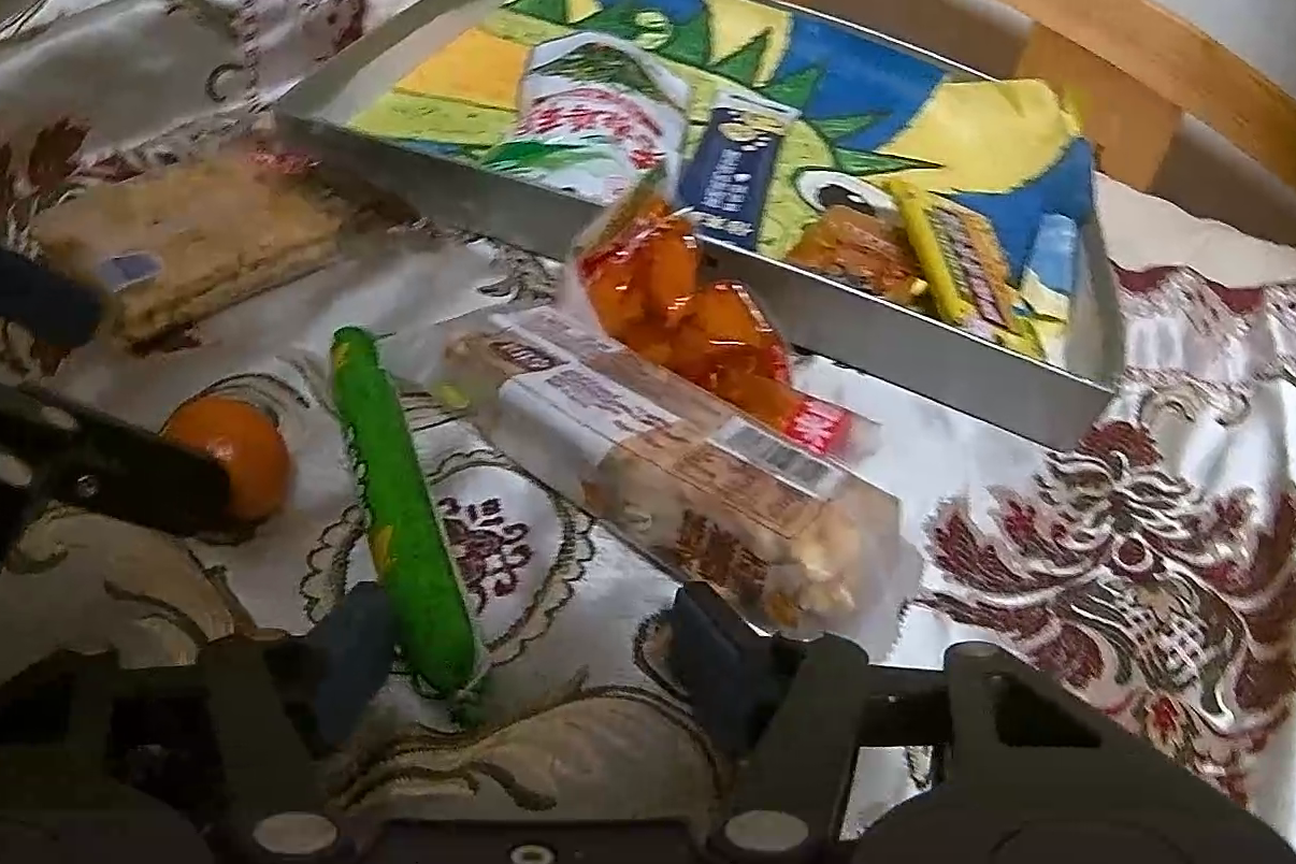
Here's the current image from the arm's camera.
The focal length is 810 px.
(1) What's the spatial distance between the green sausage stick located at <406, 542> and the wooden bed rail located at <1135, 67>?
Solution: ~50.9 cm
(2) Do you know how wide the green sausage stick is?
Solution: ~1.5 cm
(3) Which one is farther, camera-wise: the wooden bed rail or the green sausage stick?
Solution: the wooden bed rail
